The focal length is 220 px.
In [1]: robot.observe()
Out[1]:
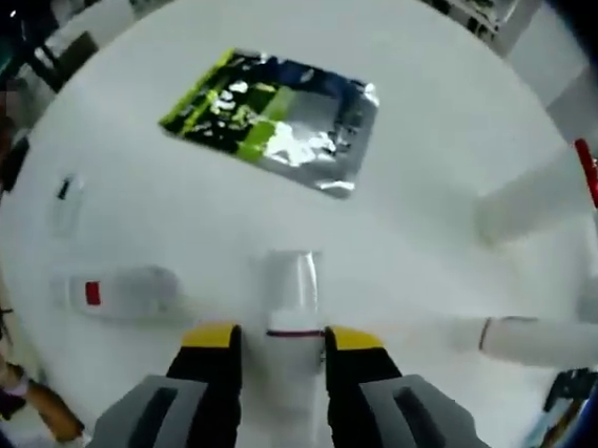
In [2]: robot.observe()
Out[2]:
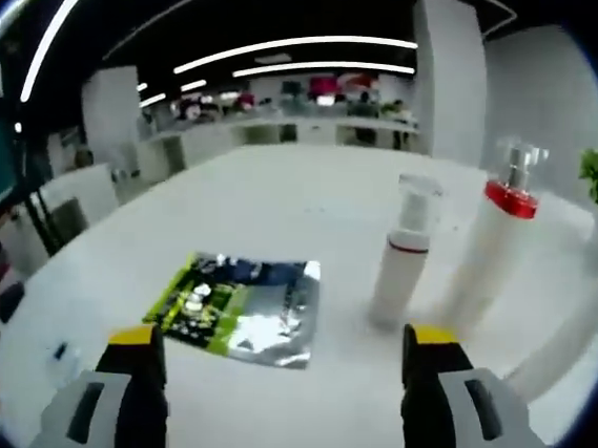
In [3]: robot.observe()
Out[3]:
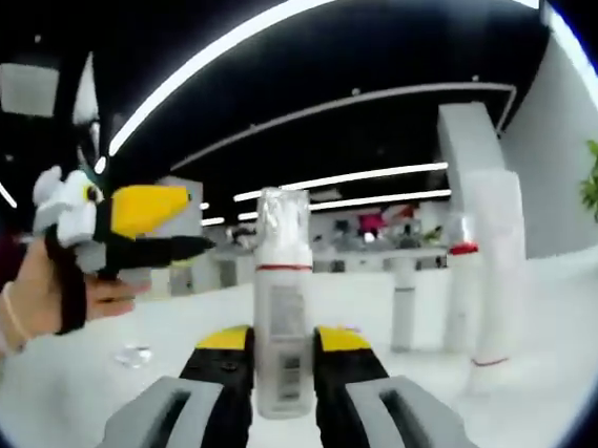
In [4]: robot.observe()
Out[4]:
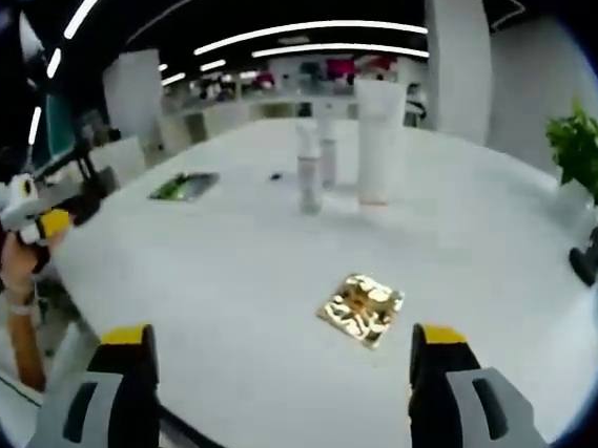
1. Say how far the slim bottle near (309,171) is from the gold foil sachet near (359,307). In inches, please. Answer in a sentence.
The real-world distance between the slim bottle near (309,171) and the gold foil sachet near (359,307) is approximately 7.1 in.
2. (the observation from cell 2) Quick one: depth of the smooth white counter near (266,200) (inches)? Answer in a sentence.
Relative to the camera, the smooth white counter near (266,200) sits at a depth of 15.5 in.
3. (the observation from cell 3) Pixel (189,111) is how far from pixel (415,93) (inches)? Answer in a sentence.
A string stretched from pixel (415,93) to pixel (189,111) would measure 121.0 in.
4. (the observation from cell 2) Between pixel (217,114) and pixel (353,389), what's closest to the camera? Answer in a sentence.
Of the two, pixel (217,114) and pixel (353,389), the one nearest the camera is pixel (353,389).
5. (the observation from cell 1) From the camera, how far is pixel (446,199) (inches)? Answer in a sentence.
Pixel (446,199) sits 6.0 in from the camera.
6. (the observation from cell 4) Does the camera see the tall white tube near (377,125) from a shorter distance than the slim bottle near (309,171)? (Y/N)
Y.
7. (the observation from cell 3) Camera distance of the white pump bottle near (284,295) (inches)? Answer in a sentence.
From the look of it, the white pump bottle near (284,295) is 3.7 in from the camera.
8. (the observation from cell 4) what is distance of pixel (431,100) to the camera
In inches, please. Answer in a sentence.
Along the camera's viewing axis, pixel (431,100) is 81.5 in out.
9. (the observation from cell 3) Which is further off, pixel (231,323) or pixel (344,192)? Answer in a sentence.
Of pixel (231,323) and pixel (344,192), the one with the larger depth is pixel (344,192).
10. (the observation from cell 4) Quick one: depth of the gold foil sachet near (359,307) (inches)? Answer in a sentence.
The depth of the gold foil sachet near (359,307) is 7.6 in.
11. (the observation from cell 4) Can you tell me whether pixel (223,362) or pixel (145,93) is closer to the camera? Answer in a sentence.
Of the two, pixel (223,362) and pixel (145,93), the one nearest the camera is pixel (223,362).
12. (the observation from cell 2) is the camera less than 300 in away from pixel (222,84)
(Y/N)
Y.
